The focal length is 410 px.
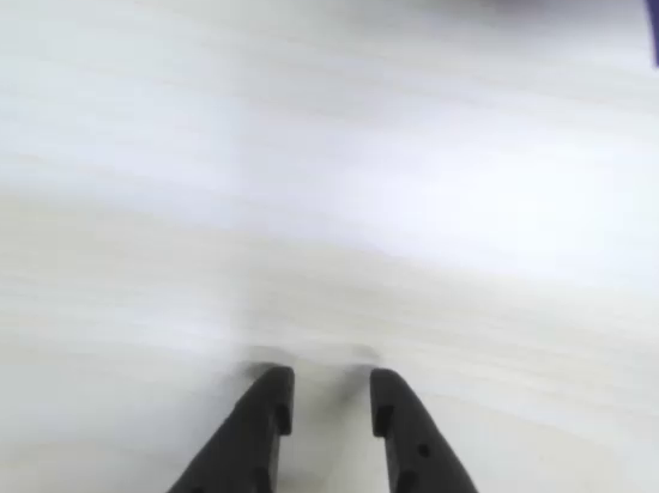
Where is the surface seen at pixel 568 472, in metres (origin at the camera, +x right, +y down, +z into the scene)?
(0.072, 0.068, 0.130)

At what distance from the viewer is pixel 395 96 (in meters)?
0.125

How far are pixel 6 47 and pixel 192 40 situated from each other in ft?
0.173

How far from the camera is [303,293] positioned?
121 mm

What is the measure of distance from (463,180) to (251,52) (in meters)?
0.072

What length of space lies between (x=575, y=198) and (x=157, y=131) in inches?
4.89

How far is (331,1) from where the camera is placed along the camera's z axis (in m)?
0.122

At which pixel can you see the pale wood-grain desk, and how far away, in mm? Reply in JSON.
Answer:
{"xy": [302, 183], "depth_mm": 122}

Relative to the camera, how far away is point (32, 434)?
11.1 centimetres

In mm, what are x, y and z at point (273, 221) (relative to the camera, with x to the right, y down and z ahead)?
(-16, -7, 120)

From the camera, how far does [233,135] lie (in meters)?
0.119

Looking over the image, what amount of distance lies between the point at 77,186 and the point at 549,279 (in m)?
0.141

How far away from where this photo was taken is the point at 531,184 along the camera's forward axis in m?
0.130

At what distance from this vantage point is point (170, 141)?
11.7cm

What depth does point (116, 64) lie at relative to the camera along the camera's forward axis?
0.115 metres
